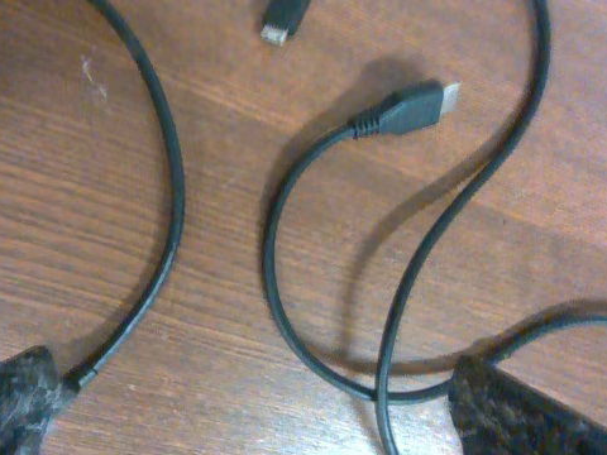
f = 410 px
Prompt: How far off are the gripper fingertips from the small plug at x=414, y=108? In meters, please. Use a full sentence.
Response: From the fingertips, the distance to the small plug at x=414, y=108 comes to 0.145 meters.

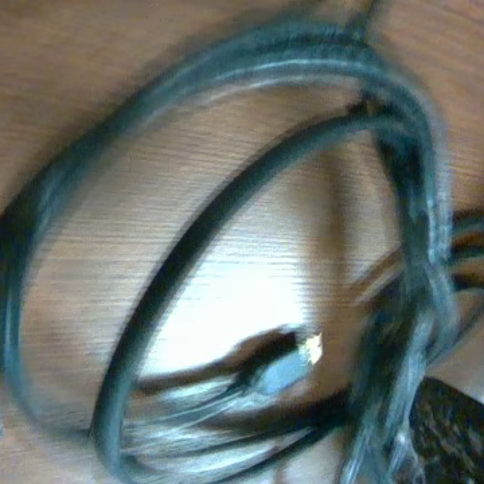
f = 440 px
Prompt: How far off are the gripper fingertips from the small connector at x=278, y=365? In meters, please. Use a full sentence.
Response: From the fingertips, the distance to the small connector at x=278, y=365 comes to 0.067 meters.

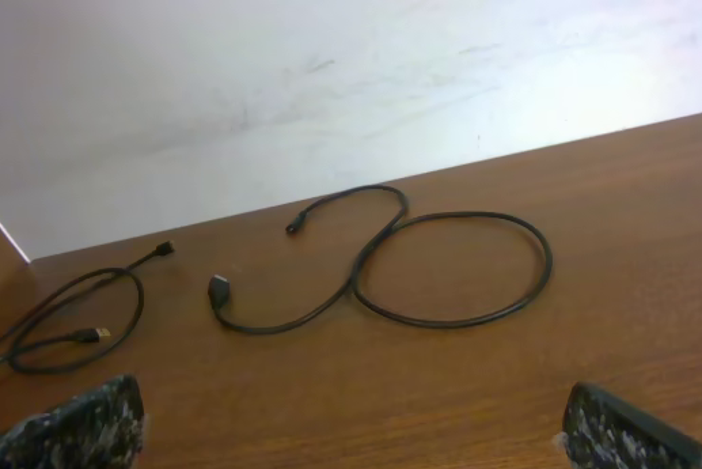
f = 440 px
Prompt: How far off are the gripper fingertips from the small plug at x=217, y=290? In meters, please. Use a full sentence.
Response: From the fingertips, the distance to the small plug at x=217, y=290 comes to 0.390 meters.

